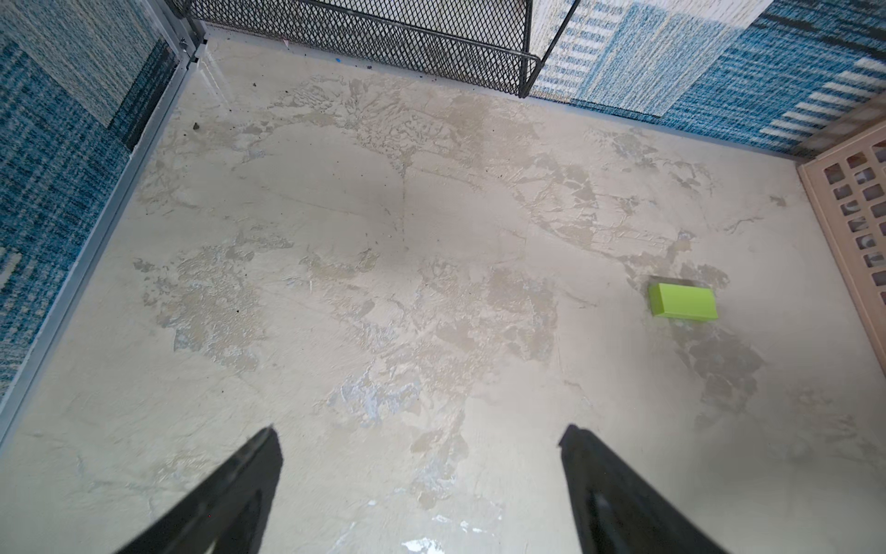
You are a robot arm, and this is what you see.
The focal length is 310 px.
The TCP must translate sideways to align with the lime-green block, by 25.7 centimeters right.
